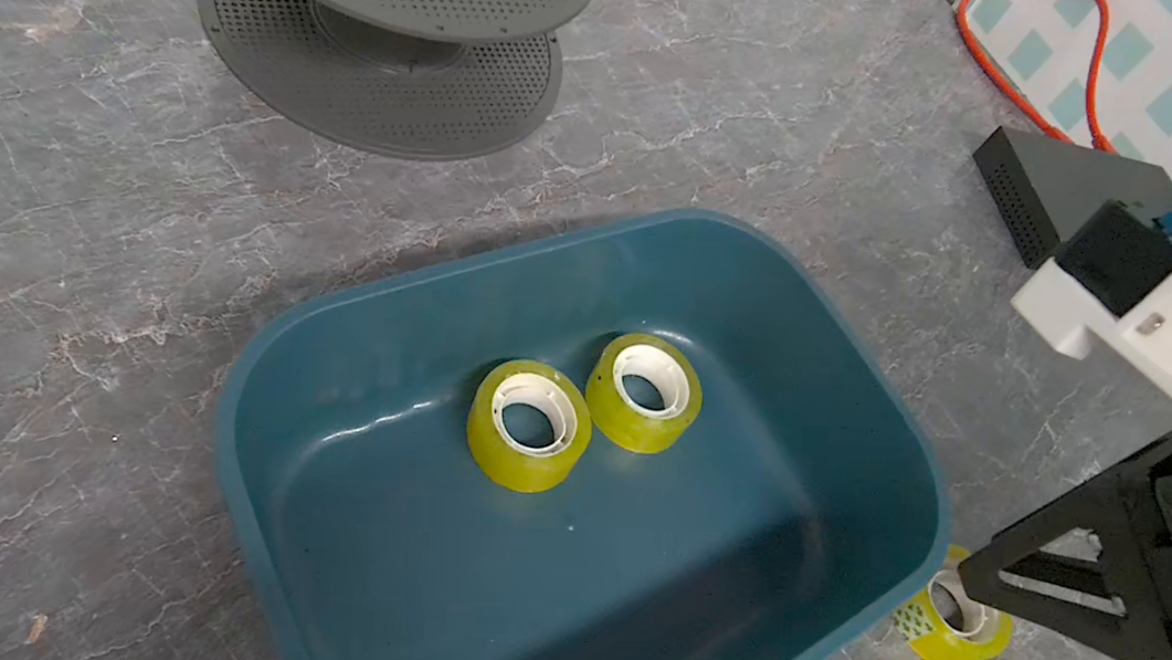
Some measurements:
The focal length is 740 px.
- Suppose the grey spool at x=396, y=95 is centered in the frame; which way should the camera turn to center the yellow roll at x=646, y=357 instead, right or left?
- Right
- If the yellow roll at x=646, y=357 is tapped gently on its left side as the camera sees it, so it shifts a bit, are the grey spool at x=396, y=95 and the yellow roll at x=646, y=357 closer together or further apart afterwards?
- Further apart
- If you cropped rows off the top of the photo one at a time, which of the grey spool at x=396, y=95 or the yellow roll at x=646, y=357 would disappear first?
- The grey spool
